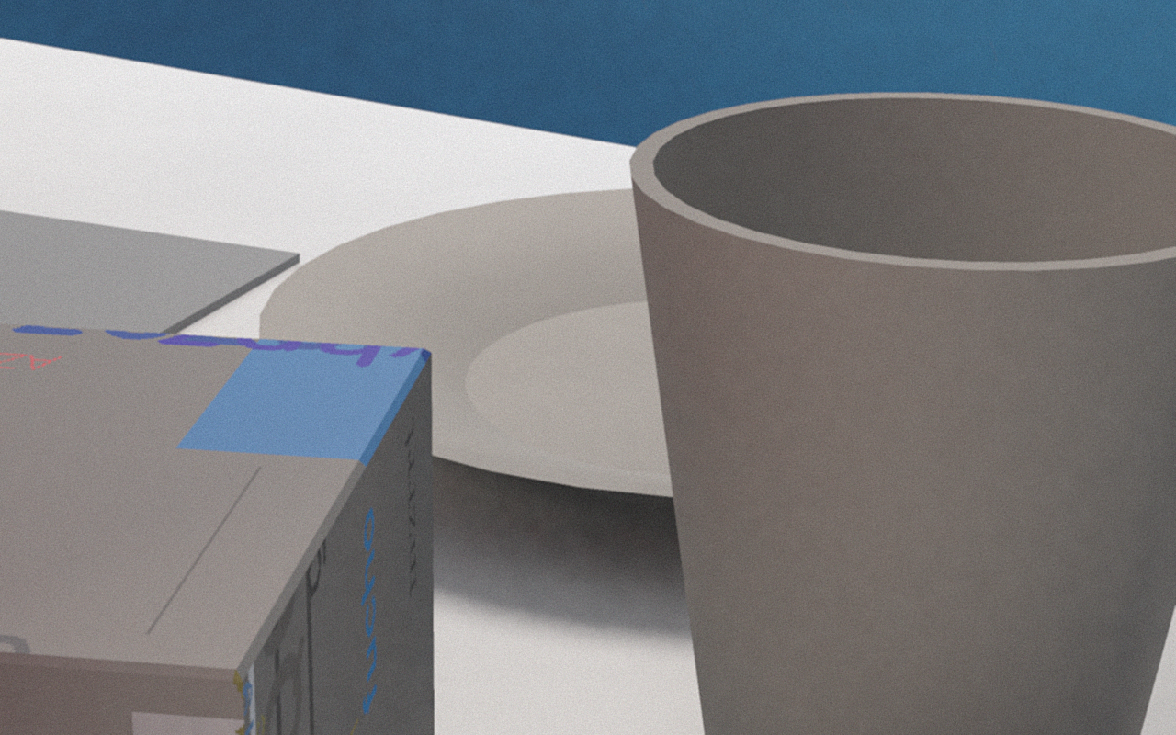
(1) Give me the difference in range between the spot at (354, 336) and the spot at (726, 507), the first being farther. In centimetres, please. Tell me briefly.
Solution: Estimated 15.9 centimetres.
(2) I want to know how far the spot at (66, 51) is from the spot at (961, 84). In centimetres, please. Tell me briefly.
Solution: It's about 28.3 centimetres.
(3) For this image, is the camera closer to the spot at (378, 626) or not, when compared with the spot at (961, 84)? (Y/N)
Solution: Y
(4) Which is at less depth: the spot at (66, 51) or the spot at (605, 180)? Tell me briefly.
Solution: It looks like the spot at (605, 180) is nearer.
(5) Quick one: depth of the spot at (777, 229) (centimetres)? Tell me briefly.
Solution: It's 36.1 centimetres away.
